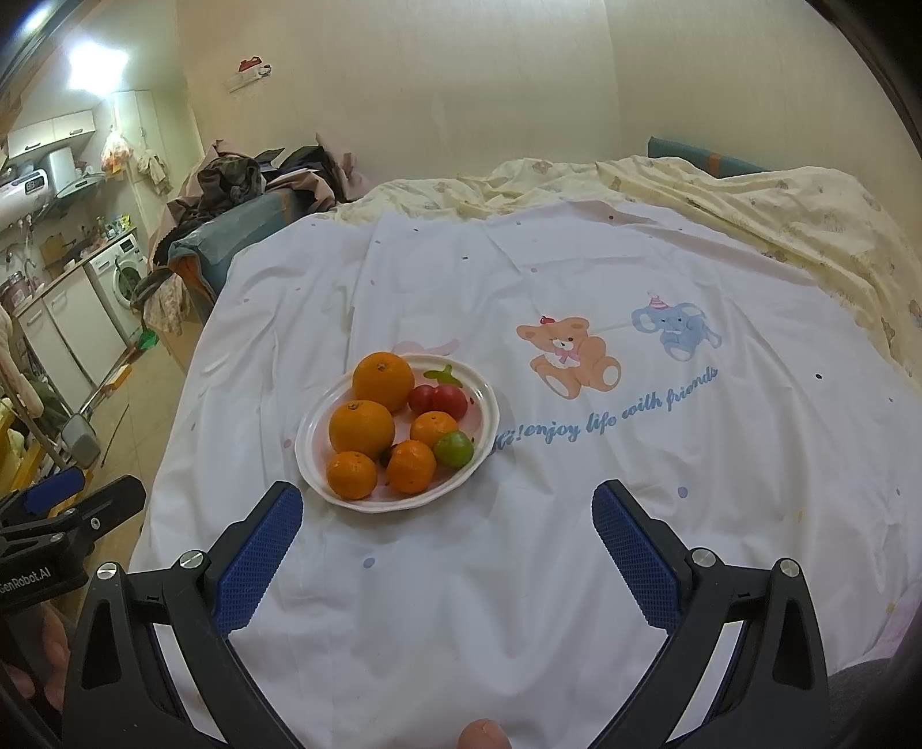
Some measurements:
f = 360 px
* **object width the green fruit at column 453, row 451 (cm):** 3
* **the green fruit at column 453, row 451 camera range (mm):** 283
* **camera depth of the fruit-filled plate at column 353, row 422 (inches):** 12
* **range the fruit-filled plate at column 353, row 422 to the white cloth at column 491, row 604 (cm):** 19
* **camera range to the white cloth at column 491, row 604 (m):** 0.20
